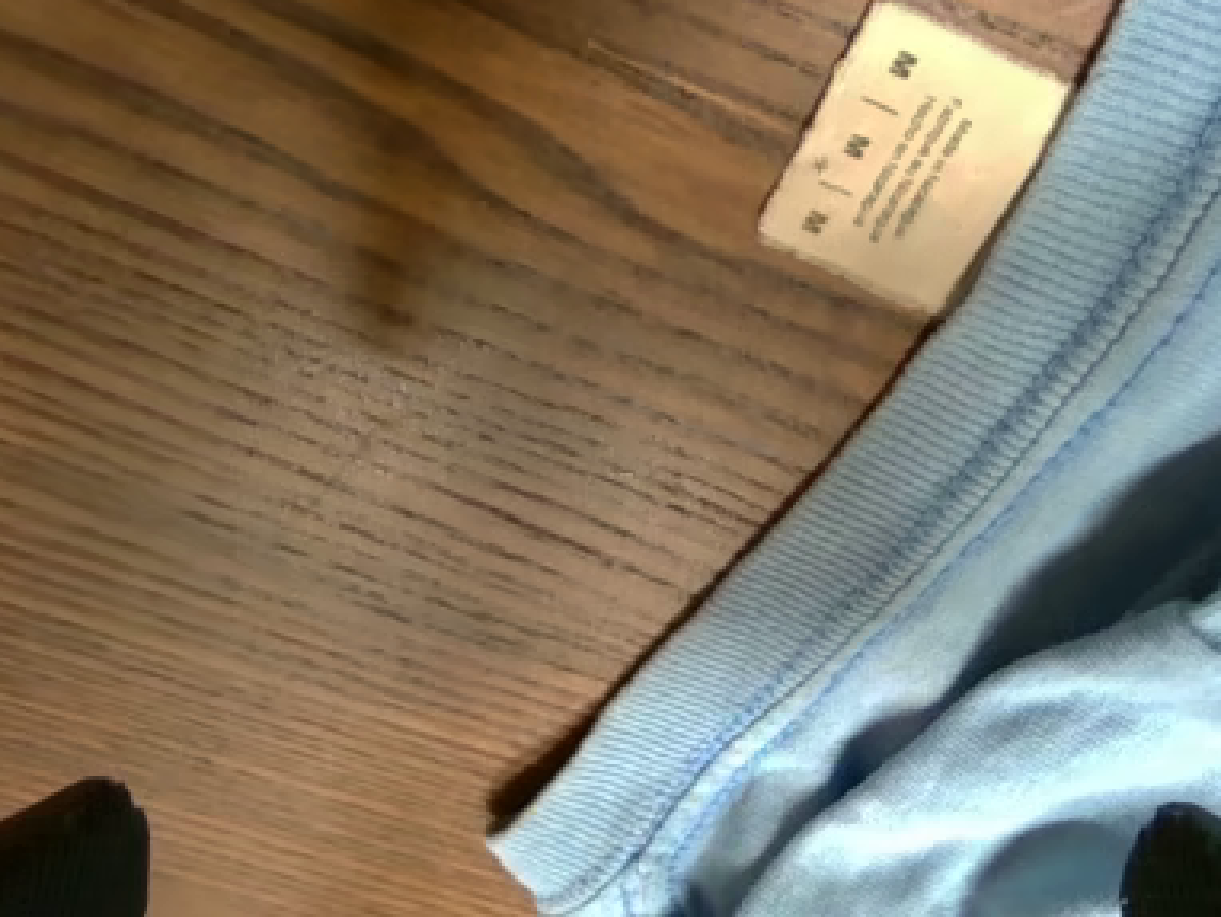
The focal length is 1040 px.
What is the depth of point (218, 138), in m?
0.107
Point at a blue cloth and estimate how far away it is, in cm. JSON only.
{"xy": [1219, 551], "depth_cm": 13.2}
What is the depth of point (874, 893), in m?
0.161
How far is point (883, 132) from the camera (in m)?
0.105
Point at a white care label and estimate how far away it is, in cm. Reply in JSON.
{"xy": [912, 164], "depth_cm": 10.7}
